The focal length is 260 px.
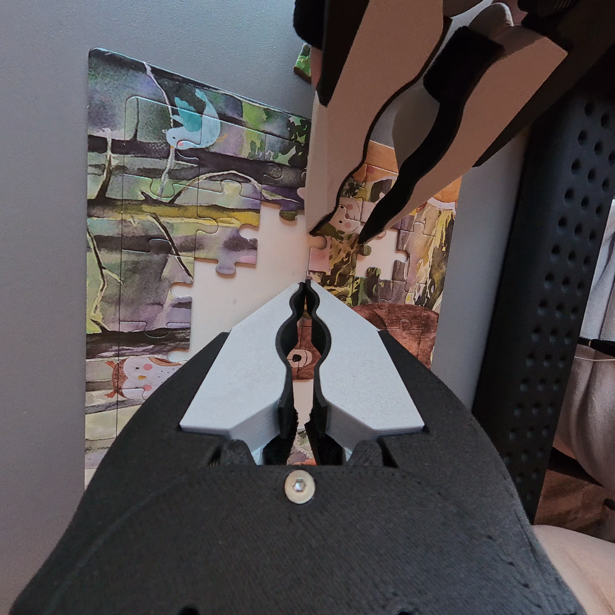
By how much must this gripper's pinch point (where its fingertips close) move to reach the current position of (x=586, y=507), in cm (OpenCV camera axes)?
(188.5, 136.5, 158.7)

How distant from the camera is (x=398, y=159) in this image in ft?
0.467

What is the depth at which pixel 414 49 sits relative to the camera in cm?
8.0

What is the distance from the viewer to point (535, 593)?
0.039m

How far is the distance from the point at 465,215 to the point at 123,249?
22.1cm

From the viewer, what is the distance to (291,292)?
0.120 meters

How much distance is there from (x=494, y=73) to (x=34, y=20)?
17.4cm

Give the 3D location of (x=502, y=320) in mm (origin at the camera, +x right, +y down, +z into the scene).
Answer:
(159, 11, 211)

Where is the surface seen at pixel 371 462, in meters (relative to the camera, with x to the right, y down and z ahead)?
(0.014, 0.034, 0.057)

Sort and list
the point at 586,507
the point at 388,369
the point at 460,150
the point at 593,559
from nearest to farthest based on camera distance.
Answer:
the point at 388,369, the point at 460,150, the point at 593,559, the point at 586,507

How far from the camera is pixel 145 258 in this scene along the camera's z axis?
125 millimetres

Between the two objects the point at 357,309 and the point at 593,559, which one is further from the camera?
the point at 593,559

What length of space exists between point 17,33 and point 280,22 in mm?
111

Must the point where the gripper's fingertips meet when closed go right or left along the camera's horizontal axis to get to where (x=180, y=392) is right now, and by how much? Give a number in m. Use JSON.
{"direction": "left", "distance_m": 0.036}

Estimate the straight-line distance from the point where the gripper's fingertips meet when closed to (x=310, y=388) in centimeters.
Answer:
6.8

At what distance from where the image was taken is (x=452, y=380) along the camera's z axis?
0.212 metres

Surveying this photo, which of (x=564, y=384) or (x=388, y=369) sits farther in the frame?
(x=564, y=384)

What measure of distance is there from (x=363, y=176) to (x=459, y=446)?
5.89 inches

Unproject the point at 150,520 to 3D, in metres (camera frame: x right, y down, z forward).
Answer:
(-0.028, 0.038, 0.046)

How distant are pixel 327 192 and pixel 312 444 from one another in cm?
15.3

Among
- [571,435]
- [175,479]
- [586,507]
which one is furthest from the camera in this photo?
[586,507]

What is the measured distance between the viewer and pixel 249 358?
0.085 m

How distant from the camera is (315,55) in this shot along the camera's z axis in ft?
0.322

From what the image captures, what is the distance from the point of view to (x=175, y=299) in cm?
13.1

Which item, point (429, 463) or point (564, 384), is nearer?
point (429, 463)

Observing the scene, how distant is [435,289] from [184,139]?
181 millimetres

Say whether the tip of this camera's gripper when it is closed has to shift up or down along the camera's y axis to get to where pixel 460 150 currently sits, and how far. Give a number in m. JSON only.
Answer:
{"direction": "up", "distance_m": 0.052}
